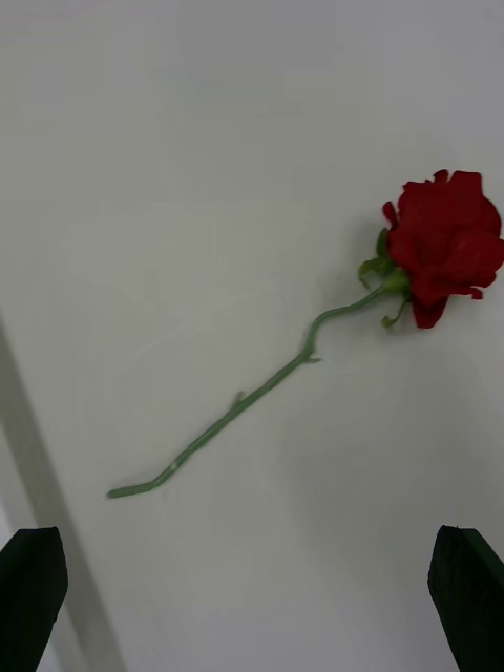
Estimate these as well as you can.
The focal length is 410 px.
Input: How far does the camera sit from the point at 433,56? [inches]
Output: 12 in
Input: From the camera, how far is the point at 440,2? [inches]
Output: 12 in
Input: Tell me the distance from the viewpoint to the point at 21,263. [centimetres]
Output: 28 cm
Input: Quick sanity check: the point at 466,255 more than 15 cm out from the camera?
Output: yep
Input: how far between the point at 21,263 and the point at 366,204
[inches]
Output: 10 in
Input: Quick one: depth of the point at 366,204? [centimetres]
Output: 29 cm
